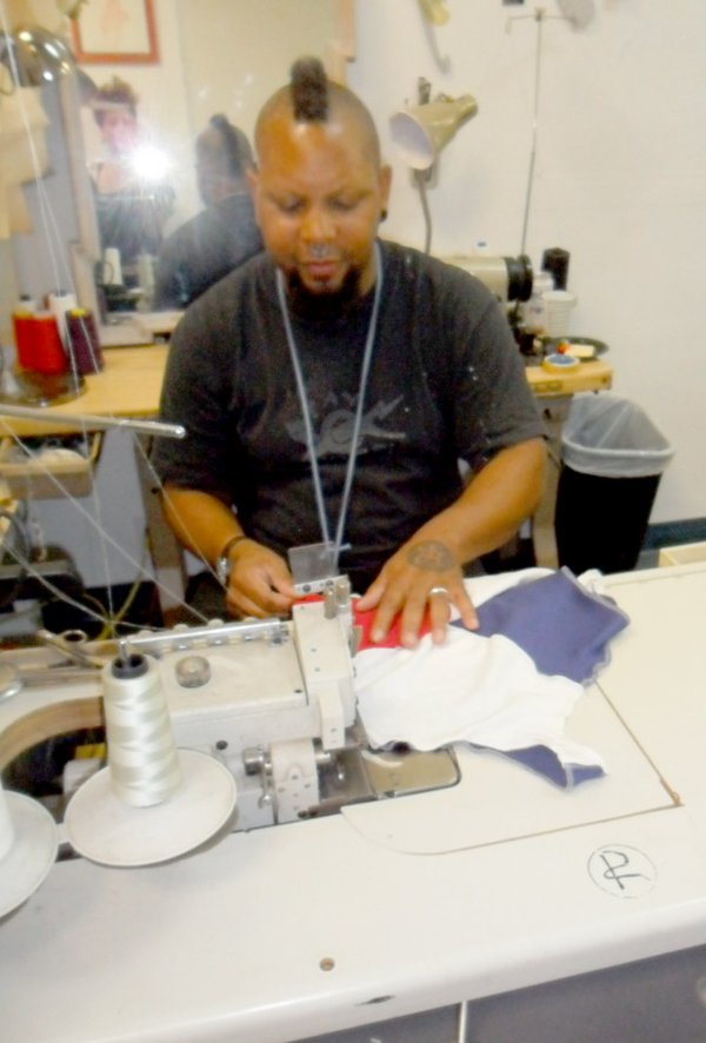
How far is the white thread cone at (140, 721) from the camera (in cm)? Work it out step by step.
Edges: (134, 653), (145, 807)
Physical size ≈ 12.1 cm
Size in the image = √((145 - 134)² + (807 - 653)²) = 154 px
Focal length ≈ 870 px
Depth = focal length × physical size / size in the image = 870 × 12.1 / 154 = 68.4 cm
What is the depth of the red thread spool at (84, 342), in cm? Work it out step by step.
Edges: (76, 308), (90, 375)
Physical size ≈ 16.3 cm
Size in the image = √((90 - 76)² + (375 - 308)²) = 68 px
Depth = focal length × physical size / size in the image = 870 × 16.3 / 68 = 208.5 cm
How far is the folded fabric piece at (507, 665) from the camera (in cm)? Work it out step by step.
Edges: (355, 660), (607, 660)
Physical size ≈ 27.1 cm
Size in the image = 607 - 355 = 252 px
Depth = focal length × physical size / size in the image = 870 × 27.1 / 252 = 93.6 cm
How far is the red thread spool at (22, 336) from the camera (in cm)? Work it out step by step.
Edges: (22, 308), (22, 369)
Physical size ≈ 13.7 cm
Size in the image = 369 - 308 = 61 px
Depth = focal length × physical size / size in the image = 870 × 13.7 / 61 = 195.4 cm
